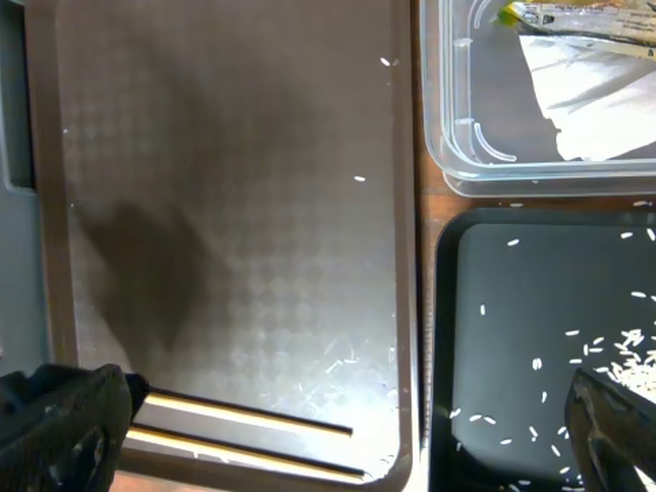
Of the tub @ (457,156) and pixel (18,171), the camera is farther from pixel (18,171).
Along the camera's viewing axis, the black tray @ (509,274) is 26 centimeters out.
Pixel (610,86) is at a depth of 22 centimeters.
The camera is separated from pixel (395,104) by 28 centimeters.
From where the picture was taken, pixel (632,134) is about 22 centimeters away.
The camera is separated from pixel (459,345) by 27 centimeters.
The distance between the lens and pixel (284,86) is 30 centimeters.
